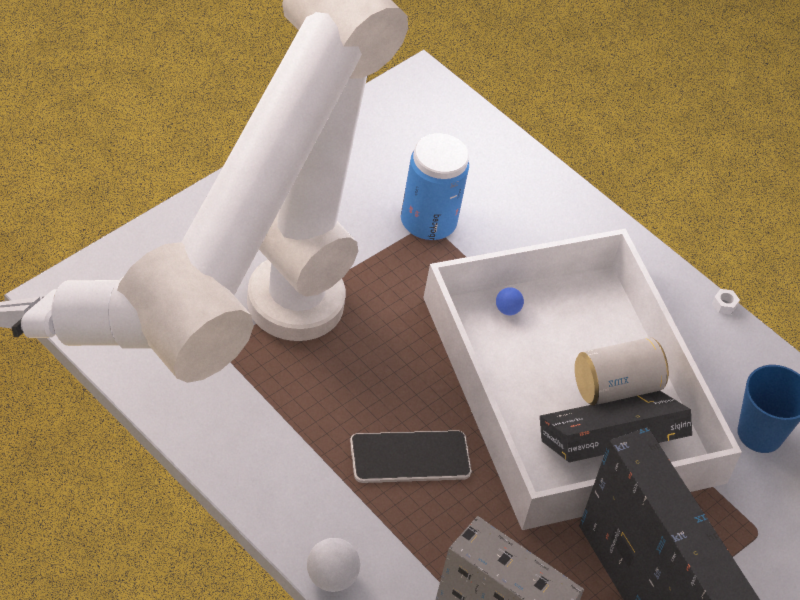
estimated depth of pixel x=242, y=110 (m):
4.2
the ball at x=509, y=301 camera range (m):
2.6
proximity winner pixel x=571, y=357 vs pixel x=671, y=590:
pixel x=671, y=590
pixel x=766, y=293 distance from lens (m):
4.0
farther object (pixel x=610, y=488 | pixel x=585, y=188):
pixel x=585, y=188
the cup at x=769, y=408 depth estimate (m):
2.6
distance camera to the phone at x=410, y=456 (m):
2.5
